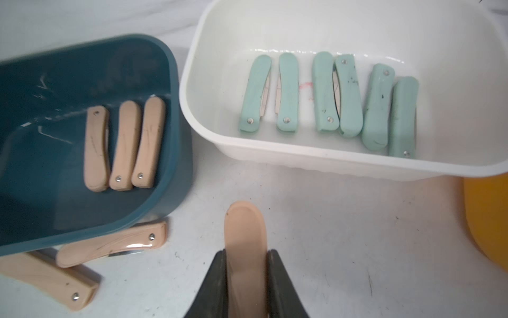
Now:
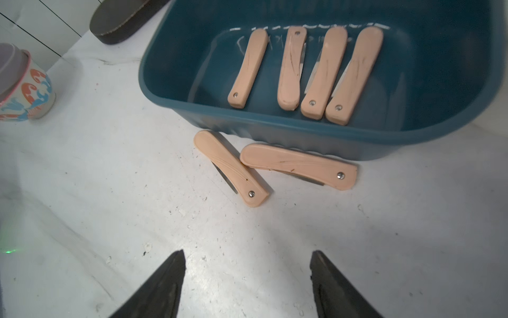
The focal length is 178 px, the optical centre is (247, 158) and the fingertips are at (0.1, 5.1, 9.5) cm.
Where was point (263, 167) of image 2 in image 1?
[83, 261]
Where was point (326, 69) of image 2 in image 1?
[124, 143]
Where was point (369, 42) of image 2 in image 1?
[153, 110]
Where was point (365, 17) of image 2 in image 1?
[147, 89]
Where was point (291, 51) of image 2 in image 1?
[91, 133]
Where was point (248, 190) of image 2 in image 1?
[71, 294]
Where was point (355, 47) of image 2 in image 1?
[144, 117]
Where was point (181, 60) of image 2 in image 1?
out of view
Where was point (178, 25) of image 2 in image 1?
out of view
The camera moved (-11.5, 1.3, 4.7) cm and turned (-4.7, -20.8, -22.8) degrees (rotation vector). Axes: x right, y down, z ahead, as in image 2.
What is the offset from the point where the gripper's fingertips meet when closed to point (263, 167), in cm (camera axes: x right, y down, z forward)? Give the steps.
Same point in image 1: (83, 261)
Lens distortion: small
With the camera's turn undone = (83, 261) rotated by (4.7, 20.8, 22.8) degrees = (161, 180)
Disparity in x = 161 - 263 = -102 px
Pixels from centre = 161 - 247 = -86 px
Depth = (focal length * move right - pixels from centre * move ahead) / disparity = (178 * (-11.5) - (-86) * 4.7) / (-102) = (-2047 - (-404.2)) / (-102) = -1642.8 / (-102) = 16.1 cm
Right of the camera = (x - centre x) * depth / focal length = (263 - 247) * 16.1 / 178 = 1.4 cm
Down from the camera = (y - centre y) * depth / focal length = (167 - 158) * 16.1 / 178 = 0.8 cm
From the fingertips = (right, down, depth) - fingertips = (1.4, 0.8, 16.1) - (0.1, 5.1, 9.5) = (1.3, -4.3, 6.6) cm
Would the fingertips close on that exact spot? no
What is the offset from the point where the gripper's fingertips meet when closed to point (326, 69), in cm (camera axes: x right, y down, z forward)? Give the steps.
Same point in image 1: (124, 143)
Lens distortion: small
With the camera's turn undone = (124, 143) rotated by (4.7, 20.8, 22.8) degrees = (216, 103)
Disparity in x = 216 - 326 = -110 px
Pixels from centre = 216 - 247 = -31 px
Depth = (focal length * move right - pixels from centre * move ahead) / disparity = (178 * (-11.5) - (-31) * 4.7) / (-110) = (-2047 - (-145.7)) / (-110) = -1901.3 / (-110) = 17.3 cm
Right of the camera ≈ 7.6 cm
Down from the camera ≈ -8.1 cm
From the fingertips = (right, down, depth) - fingertips = (7.6, -8.1, 17.3) - (0.1, 5.1, 9.5) = (7.5, -13.2, 7.8) cm
Would the fingertips close on that exact spot? no
